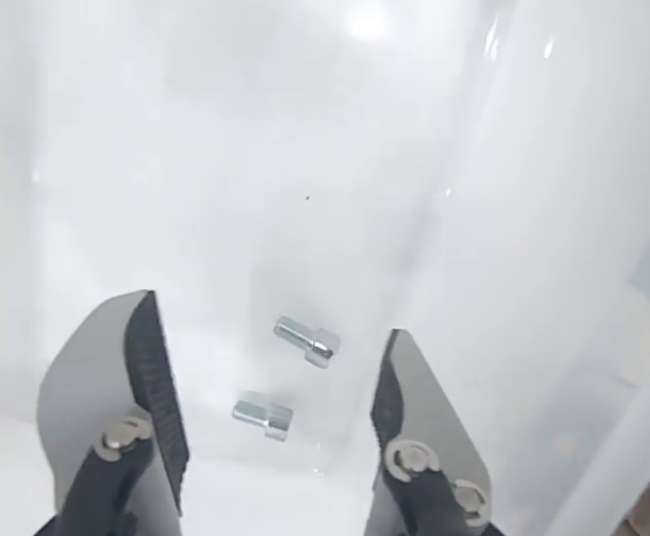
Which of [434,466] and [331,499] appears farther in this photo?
[331,499]

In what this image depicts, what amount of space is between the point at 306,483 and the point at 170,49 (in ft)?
0.58

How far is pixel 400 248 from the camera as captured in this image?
18.2cm

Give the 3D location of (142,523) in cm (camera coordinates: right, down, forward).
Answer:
(-3.3, 4.7, 8.1)

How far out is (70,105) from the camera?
0.15m

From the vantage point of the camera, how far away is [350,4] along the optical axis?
153 mm

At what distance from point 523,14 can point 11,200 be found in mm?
170

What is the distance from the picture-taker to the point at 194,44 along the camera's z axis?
0.15 m

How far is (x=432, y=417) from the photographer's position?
0.11m

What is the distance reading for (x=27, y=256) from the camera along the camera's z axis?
0.17 m

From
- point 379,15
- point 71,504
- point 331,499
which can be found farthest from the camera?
point 331,499

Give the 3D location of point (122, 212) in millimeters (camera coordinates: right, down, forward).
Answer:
(-70, -20, 167)

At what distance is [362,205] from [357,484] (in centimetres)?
12.4

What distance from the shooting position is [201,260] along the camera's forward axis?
6.98 inches

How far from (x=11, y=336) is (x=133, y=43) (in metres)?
0.12

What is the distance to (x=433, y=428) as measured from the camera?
103mm

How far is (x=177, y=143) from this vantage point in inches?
6.36

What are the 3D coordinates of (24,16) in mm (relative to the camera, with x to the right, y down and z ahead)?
(-89, -76, 142)

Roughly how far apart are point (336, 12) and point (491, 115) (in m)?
0.06

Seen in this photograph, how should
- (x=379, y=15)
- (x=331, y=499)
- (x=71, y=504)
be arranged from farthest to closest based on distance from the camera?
(x=331, y=499) > (x=379, y=15) > (x=71, y=504)

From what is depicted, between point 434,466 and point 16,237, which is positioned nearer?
point 434,466
